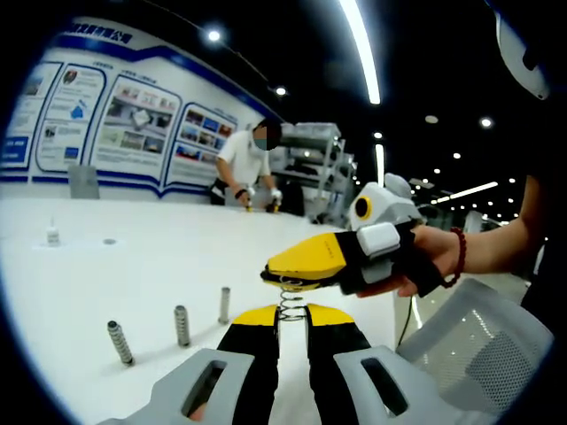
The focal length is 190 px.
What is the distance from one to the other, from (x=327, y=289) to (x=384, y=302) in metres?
0.146

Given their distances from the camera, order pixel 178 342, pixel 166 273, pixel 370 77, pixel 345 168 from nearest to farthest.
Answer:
1. pixel 178 342
2. pixel 166 273
3. pixel 370 77
4. pixel 345 168

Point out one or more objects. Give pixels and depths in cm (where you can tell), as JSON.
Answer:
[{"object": "person", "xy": [244, 163], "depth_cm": 154.4}, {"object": "white chair", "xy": [478, 346]}]

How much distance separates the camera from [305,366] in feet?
0.574

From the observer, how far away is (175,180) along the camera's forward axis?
80.51 inches

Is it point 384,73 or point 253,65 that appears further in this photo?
point 253,65

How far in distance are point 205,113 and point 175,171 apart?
0.878 meters

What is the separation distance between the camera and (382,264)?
5.04 inches

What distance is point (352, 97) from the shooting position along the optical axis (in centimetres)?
273.2

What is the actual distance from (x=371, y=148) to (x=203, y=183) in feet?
14.158

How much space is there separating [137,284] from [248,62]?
9.829 feet

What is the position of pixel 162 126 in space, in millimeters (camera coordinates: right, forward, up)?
(-1445, 1634, 1053)

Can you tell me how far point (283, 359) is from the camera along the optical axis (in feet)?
0.595

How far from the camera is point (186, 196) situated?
2.248 meters

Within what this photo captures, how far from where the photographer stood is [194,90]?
178.8cm

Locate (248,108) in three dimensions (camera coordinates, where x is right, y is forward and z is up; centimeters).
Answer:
(-64.5, 269.7, 180.1)

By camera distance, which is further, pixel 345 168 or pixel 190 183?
pixel 345 168

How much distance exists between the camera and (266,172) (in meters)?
1.780
